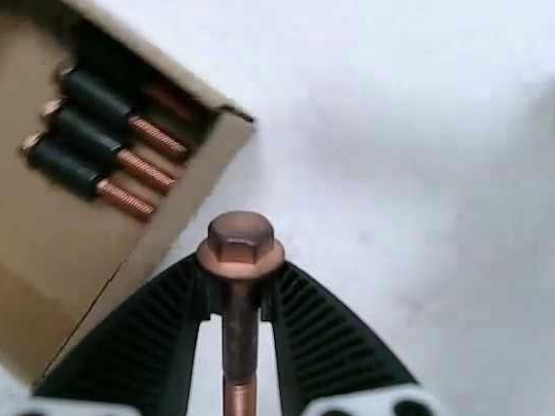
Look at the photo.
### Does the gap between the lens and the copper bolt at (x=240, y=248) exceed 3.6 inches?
Yes

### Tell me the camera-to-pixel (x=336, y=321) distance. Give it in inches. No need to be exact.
4 inches

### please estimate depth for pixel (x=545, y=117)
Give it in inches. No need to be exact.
8 inches

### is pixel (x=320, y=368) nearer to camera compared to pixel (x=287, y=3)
Yes

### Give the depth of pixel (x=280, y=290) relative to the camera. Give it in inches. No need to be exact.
5 inches

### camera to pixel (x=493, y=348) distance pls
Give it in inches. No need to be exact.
8 inches

